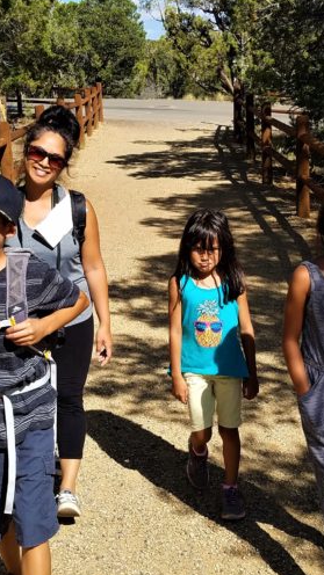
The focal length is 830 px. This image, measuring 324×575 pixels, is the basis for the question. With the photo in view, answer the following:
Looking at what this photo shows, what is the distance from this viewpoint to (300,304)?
2.82 metres

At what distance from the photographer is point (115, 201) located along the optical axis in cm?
1178

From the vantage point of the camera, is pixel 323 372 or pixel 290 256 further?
pixel 290 256

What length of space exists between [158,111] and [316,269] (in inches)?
1081

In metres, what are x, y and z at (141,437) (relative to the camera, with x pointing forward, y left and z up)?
(4.55, 0.12, -0.83)

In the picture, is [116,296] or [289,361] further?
[116,296]

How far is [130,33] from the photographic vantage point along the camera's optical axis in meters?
51.4

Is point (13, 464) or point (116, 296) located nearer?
point (13, 464)

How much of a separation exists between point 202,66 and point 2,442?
32.5 metres

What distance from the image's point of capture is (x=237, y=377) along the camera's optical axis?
340cm

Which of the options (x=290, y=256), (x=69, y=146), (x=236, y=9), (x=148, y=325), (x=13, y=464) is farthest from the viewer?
(x=236, y=9)

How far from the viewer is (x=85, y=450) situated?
14.5 feet

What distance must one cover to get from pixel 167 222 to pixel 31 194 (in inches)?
276

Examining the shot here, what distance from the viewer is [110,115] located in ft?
89.2

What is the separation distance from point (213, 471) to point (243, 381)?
0.86 m

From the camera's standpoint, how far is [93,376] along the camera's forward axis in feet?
17.9

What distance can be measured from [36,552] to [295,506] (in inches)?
62.2

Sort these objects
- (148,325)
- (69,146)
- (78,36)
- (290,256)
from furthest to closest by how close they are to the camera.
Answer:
(78,36)
(290,256)
(148,325)
(69,146)

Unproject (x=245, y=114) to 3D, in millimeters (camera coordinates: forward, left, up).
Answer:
(16729, -1665, 3458)

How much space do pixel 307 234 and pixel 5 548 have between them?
267 inches

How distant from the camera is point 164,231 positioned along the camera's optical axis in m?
9.78

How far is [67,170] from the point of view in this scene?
1278 centimetres

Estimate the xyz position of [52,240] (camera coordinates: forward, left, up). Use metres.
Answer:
(3.35, 0.44, 0.19)
